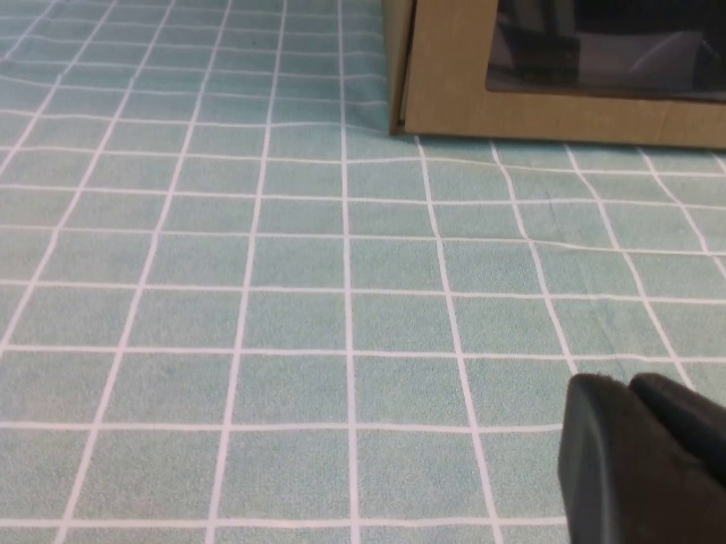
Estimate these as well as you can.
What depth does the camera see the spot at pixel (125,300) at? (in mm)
305

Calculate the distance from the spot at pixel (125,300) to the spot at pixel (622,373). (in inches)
8.5

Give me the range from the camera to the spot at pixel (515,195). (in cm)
38.9

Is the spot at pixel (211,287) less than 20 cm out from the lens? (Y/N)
N

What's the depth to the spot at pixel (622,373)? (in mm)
289

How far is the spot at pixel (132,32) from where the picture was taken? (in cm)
54.0

